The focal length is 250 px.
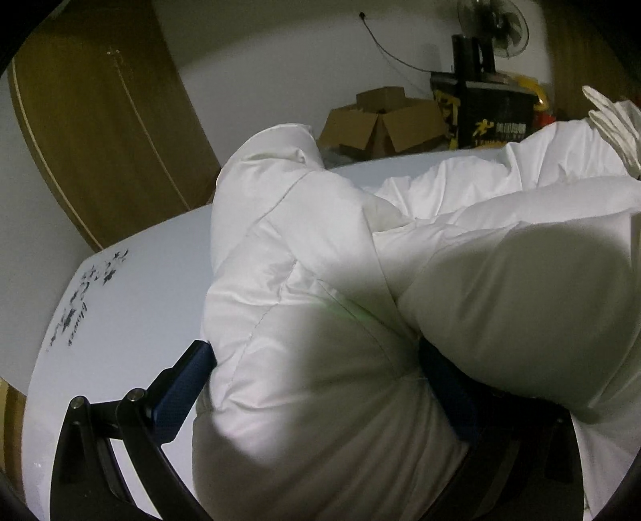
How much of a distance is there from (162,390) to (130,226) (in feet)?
3.022

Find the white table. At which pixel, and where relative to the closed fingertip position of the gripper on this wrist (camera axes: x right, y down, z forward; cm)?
[132, 305], offset (-23.2, 0.9, 11.1)

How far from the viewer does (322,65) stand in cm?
104.7

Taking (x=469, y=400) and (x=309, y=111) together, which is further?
(x=309, y=111)

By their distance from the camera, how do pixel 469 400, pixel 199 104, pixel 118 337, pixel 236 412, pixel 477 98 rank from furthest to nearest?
pixel 199 104 → pixel 477 98 → pixel 118 337 → pixel 236 412 → pixel 469 400

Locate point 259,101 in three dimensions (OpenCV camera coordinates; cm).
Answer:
(-35.7, -101.6, 120.6)

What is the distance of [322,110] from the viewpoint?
1.256m

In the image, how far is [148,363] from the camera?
178 mm

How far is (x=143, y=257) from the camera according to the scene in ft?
1.015

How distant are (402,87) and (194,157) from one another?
122.2 cm

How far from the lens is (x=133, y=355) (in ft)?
0.619

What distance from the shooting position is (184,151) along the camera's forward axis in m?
1.080

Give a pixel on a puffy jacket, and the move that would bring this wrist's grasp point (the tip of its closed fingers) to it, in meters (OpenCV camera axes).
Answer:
(313,281), offset (-0.003, -0.029, -0.011)

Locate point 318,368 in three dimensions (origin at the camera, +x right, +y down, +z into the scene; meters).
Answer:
(0.000, 0.040, 0.095)

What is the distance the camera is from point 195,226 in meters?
0.314

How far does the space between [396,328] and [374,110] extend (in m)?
1.228

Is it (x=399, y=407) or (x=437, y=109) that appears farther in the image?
(x=437, y=109)

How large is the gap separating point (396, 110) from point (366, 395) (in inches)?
41.11

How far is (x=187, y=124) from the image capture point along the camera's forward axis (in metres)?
1.104
